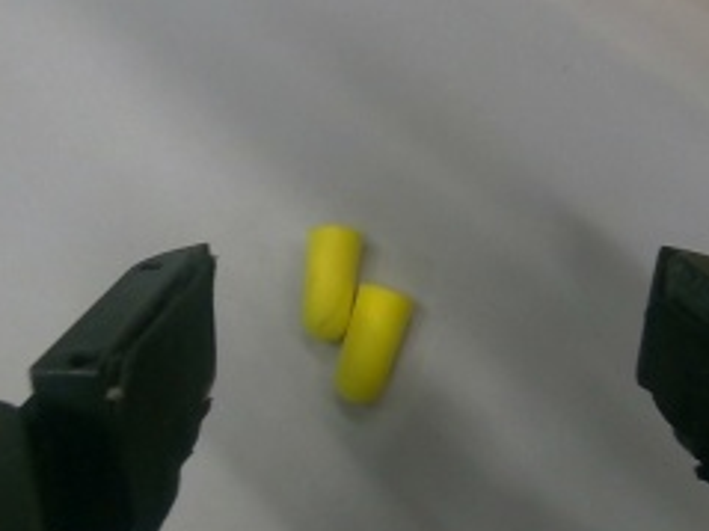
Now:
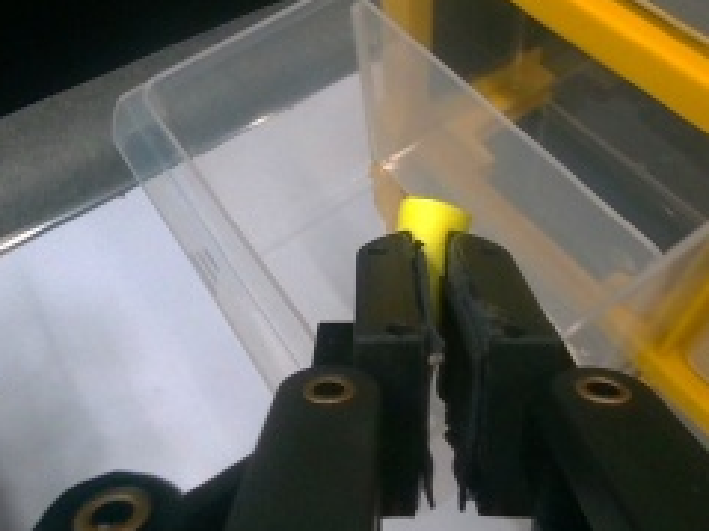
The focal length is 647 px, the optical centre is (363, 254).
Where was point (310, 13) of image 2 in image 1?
out of view
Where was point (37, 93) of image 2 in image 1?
out of view
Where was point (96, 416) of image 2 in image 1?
out of view
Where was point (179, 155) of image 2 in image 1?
out of view
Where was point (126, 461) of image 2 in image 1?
out of view
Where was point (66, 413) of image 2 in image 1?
out of view
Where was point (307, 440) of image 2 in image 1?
on the gripper
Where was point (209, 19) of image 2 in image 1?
out of view
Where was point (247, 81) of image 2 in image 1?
out of view
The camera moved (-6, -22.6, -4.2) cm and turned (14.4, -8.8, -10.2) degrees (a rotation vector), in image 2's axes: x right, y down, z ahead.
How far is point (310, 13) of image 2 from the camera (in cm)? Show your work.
Same point in image 1: out of view, so can't triangulate
Estimated depth ≈ 18.1 cm
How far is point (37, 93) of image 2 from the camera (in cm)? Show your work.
Same point in image 1: out of view, so can't triangulate
Estimated depth ≈ 119.6 cm
